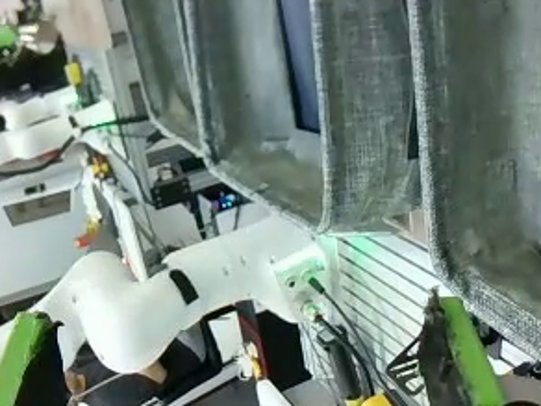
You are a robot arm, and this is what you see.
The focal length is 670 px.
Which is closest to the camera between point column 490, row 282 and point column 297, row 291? point column 490, row 282
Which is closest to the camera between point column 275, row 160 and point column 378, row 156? point column 378, row 156
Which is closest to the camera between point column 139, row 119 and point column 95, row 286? point column 95, row 286
